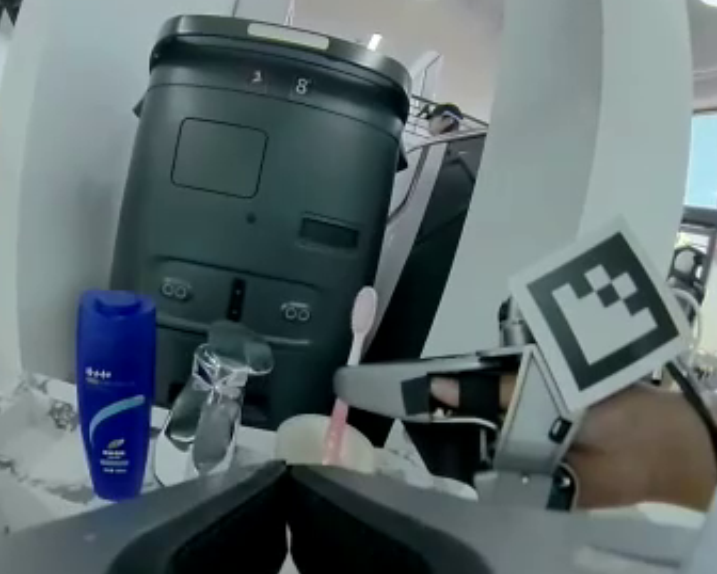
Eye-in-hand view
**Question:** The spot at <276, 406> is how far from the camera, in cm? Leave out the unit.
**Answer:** 63.7

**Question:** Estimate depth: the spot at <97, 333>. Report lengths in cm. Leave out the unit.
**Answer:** 15.6

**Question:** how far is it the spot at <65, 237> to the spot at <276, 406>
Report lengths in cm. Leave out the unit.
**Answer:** 58.8

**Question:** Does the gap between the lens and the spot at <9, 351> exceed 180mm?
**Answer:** Yes

